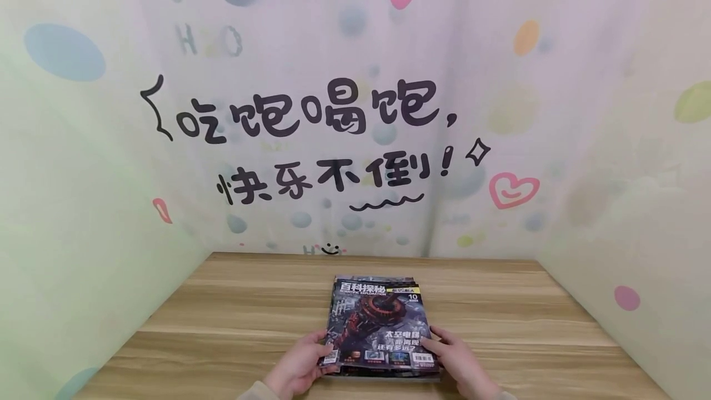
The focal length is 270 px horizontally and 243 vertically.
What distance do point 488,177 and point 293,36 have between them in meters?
0.595

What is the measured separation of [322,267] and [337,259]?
0.062 meters

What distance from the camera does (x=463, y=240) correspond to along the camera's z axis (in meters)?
0.799

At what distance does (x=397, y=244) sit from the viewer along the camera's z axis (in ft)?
2.619

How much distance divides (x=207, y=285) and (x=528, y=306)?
80.0cm

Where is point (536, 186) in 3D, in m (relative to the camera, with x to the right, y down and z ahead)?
(0.472, -0.040, 0.697)

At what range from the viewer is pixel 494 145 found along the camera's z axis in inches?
26.30

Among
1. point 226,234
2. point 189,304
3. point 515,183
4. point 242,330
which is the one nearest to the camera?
point 242,330

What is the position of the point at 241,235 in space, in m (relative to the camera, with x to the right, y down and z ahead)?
(-0.343, 0.119, 0.790)

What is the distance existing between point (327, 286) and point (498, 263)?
519mm

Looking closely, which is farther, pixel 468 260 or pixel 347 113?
pixel 468 260

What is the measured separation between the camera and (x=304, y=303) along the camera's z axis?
63.6 cm

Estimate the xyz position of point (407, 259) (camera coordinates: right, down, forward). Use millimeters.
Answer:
(159, 205, 826)

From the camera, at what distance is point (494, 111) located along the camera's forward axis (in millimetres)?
626

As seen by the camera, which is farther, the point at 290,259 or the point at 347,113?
the point at 290,259

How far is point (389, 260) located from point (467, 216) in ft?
0.880

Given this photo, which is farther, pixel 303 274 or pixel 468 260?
pixel 468 260

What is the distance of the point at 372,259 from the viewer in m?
0.820

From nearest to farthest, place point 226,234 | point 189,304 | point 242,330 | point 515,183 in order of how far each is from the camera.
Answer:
1. point 242,330
2. point 189,304
3. point 515,183
4. point 226,234

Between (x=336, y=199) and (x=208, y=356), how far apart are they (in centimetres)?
46.1

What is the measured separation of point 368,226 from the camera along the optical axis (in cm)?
76.6

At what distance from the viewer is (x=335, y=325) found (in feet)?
1.812

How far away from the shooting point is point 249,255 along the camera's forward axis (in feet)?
2.738
